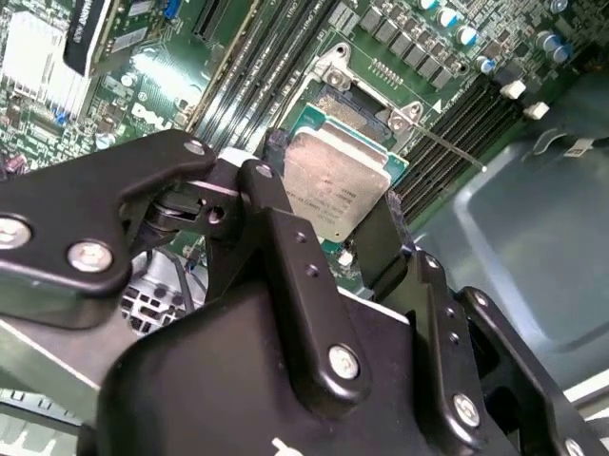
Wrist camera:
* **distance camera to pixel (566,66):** 0.21 metres.
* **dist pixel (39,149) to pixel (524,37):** 0.30 metres.
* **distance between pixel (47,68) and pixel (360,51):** 0.17 metres.
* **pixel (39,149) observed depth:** 0.25 metres.
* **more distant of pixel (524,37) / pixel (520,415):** Pixel (524,37).
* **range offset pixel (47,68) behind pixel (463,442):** 0.14 metres.
